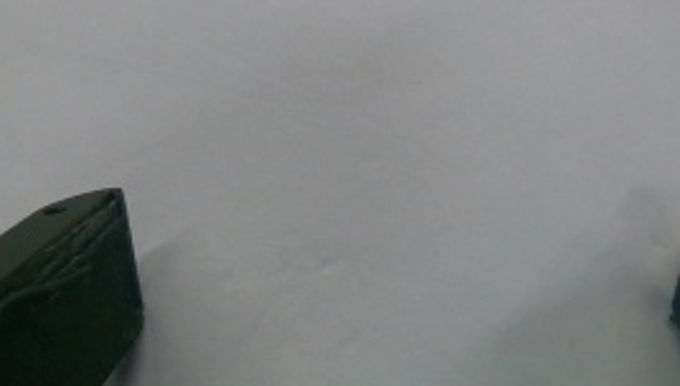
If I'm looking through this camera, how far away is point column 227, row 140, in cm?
Approximately 11.2 cm.

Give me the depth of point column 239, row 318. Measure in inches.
Approximately 3.8 in.

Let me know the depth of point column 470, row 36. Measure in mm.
Approximately 121 mm.

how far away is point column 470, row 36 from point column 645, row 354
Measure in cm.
Approximately 7.3 cm.

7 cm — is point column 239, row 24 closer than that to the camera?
No.

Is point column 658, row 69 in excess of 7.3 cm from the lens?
Yes.

